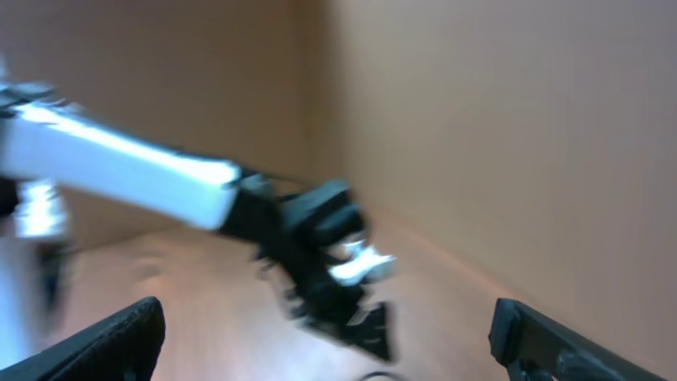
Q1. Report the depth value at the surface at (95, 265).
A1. Approximately 818 mm.

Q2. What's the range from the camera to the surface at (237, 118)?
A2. Approximately 964 mm.

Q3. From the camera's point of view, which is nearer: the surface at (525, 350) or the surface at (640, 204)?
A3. The surface at (525, 350).

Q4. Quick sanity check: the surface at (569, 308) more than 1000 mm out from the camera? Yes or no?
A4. No.

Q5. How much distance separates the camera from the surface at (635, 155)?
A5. Approximately 450 mm.

